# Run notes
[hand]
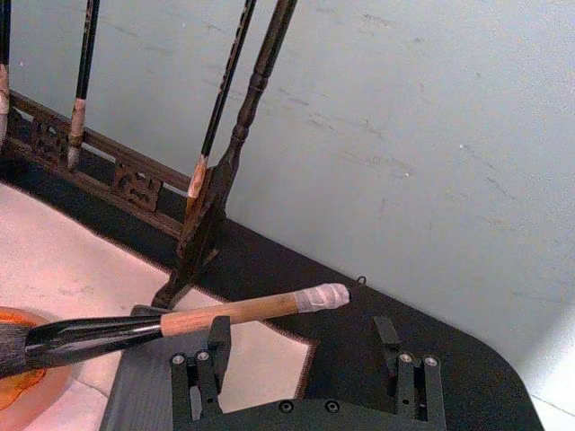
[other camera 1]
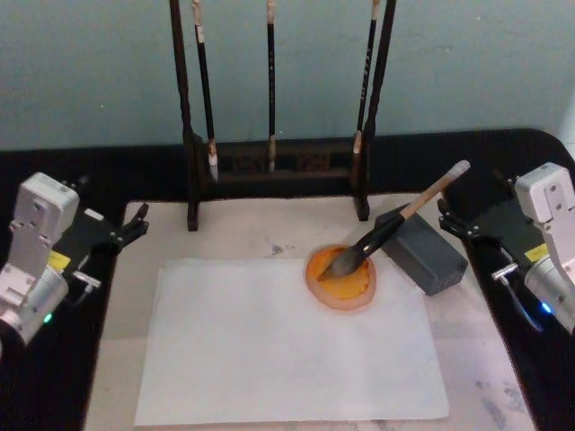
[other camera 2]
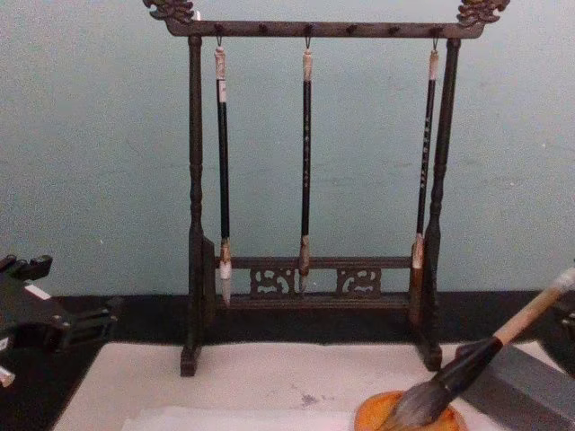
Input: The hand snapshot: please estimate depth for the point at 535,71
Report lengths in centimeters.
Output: about 34.2 cm
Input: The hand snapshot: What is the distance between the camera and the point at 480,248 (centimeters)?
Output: about 41.6 cm
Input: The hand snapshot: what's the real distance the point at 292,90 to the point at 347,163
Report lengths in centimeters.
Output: about 10.7 cm
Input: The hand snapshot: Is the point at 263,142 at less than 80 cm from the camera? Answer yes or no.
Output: yes
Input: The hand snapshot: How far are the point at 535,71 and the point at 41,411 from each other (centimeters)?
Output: about 48.7 cm
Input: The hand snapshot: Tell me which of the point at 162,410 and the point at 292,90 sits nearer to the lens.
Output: the point at 162,410
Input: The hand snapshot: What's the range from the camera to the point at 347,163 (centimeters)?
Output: about 42.5 cm
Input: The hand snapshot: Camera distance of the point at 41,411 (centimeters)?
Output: about 21.0 cm
